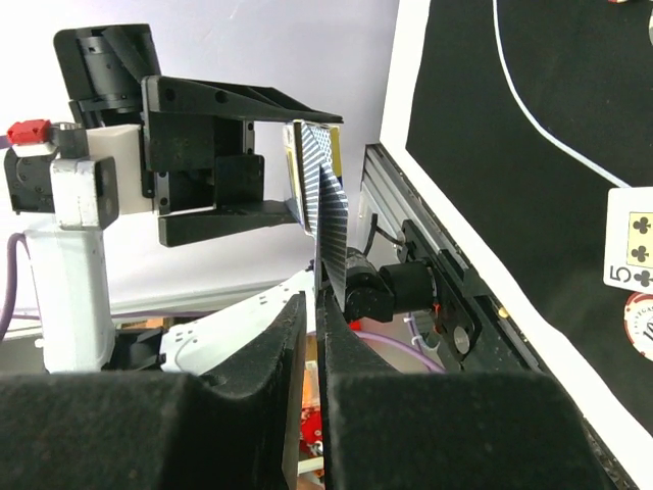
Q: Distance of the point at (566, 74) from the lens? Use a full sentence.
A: From the viewpoint of this photo, the point at (566, 74) is 28.1 cm away.
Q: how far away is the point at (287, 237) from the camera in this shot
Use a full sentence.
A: Relative to the camera, the point at (287, 237) sits at a depth of 78.0 cm.
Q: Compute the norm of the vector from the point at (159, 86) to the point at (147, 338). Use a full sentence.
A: Taking depth into account, the point at (159, 86) and the point at (147, 338) are 32.1 cm apart.
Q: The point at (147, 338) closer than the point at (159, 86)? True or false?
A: false
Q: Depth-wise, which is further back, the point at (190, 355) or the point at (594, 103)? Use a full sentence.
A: Out of the point at (190, 355) and the point at (594, 103), the one further from the camera is the point at (190, 355).
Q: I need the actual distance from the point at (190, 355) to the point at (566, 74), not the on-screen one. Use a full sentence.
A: As the crow flies, the point at (190, 355) to the point at (566, 74) is 42.7 cm.
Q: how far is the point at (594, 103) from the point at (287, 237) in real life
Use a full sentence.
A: Taking depth into account, the point at (287, 237) and the point at (594, 103) are 58.2 cm apart.
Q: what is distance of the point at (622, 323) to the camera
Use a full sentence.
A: The distance from the camera to the point at (622, 323) is 26.1 cm.
